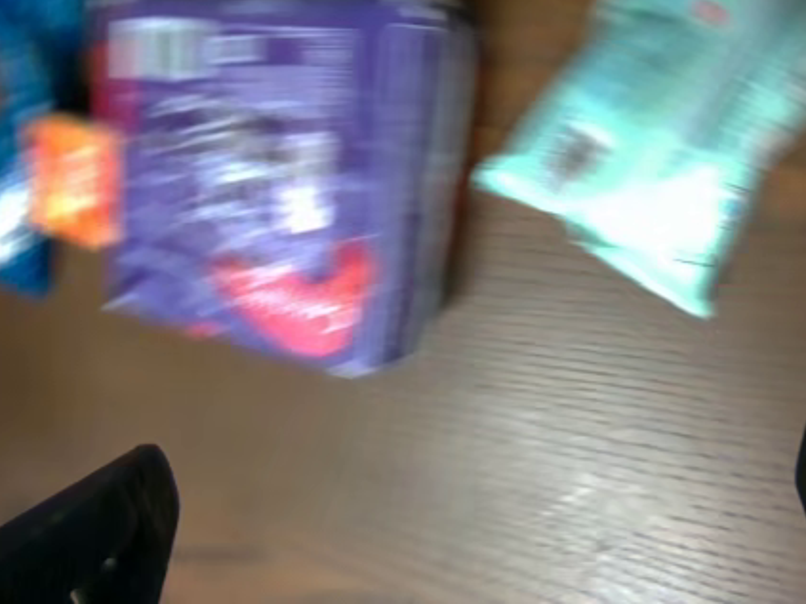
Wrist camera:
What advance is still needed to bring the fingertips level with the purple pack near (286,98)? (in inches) Around 5.2 inches forward.
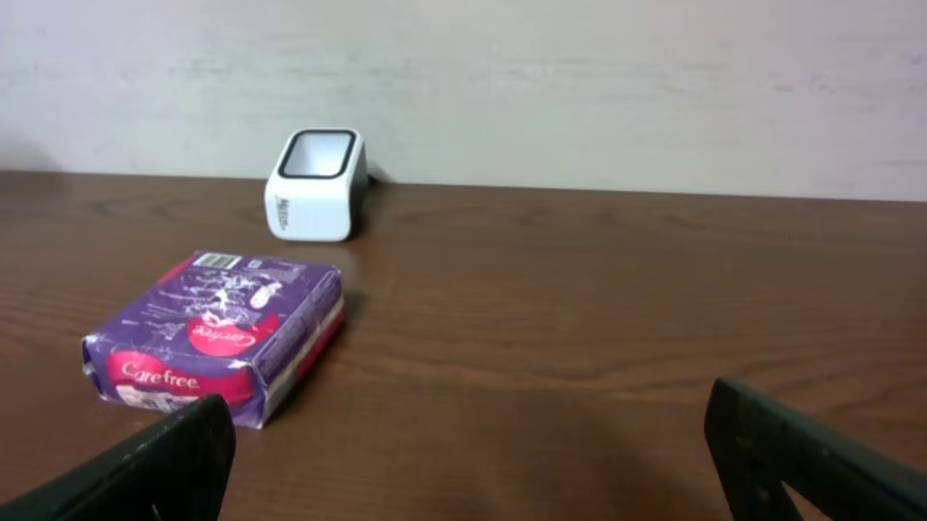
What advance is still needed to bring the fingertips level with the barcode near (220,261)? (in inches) Around 9.6 inches forward.
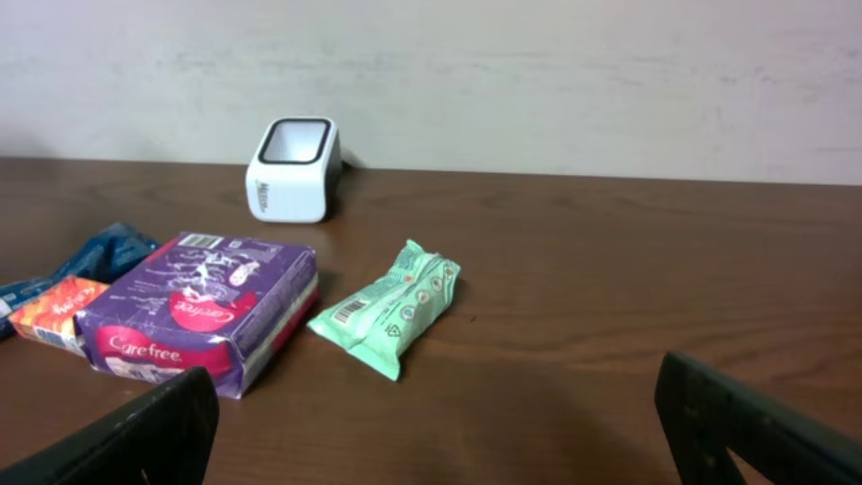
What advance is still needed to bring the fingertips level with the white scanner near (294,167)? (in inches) Around 14.9 inches forward.
